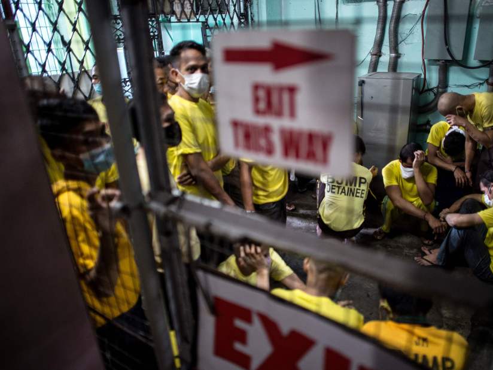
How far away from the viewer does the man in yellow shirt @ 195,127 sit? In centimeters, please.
230.1 cm.
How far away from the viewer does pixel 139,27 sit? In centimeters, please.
110.6 cm.
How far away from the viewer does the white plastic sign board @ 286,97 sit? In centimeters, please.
101.1 cm.
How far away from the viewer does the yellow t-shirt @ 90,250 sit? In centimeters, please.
168.9 cm.
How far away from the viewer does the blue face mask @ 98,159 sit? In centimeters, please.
159.3 cm.
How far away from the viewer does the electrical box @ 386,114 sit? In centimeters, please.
446.1 cm.
